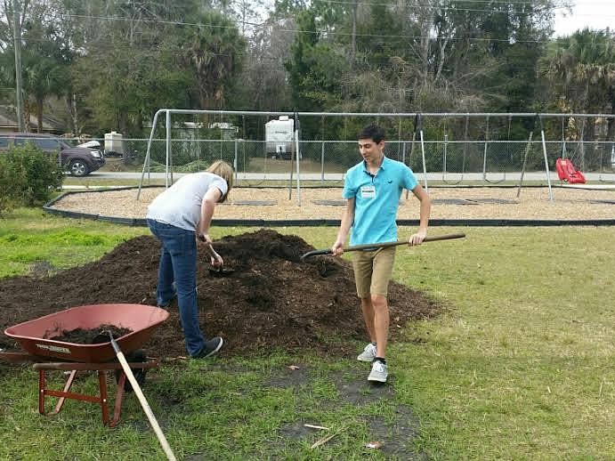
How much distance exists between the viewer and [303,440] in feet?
11.1

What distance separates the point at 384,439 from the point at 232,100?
31707 millimetres

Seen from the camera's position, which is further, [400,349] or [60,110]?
[60,110]

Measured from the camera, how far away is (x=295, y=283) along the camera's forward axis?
559 centimetres

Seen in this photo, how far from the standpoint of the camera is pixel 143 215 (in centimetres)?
1214

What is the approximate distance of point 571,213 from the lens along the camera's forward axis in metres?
13.5

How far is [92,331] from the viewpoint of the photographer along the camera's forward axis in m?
3.85

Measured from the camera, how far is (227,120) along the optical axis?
3073cm

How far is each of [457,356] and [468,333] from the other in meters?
0.60

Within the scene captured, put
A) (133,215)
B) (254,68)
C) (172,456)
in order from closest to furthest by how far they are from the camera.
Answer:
(172,456) → (133,215) → (254,68)

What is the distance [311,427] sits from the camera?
11.6ft

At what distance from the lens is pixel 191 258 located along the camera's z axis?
13.9ft

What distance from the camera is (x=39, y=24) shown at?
35903 millimetres

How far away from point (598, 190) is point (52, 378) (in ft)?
63.3

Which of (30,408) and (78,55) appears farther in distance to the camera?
(78,55)

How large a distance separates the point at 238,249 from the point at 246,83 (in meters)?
31.2

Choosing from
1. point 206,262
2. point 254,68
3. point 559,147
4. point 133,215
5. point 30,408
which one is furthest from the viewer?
point 254,68

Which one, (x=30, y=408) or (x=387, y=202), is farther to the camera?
(x=387, y=202)

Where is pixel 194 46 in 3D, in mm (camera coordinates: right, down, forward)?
(-5787, -9401, 31536)

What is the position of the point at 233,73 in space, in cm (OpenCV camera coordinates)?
(-388, -823, 3237)

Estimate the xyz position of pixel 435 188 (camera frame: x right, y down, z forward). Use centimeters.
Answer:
(412, -136, 2019)

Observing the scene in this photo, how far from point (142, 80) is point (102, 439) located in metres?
30.1

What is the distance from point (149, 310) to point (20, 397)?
955 millimetres
